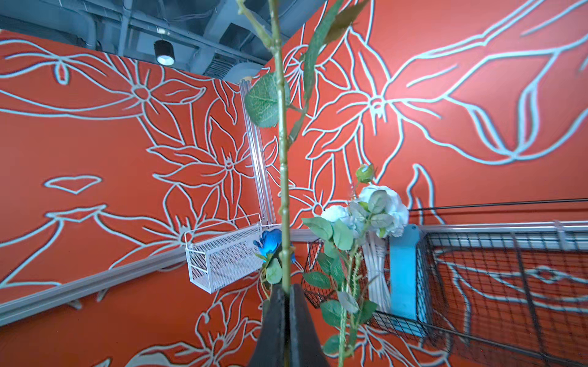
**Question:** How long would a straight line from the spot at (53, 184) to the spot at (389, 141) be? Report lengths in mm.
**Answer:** 712 mm

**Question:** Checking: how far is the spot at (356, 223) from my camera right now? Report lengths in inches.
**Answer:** 11.9 in

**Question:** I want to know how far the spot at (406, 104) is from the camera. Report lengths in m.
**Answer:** 0.411 m

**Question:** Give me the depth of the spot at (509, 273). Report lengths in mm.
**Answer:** 330 mm

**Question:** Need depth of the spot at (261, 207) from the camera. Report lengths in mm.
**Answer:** 756 mm

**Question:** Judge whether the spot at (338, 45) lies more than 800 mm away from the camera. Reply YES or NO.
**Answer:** NO

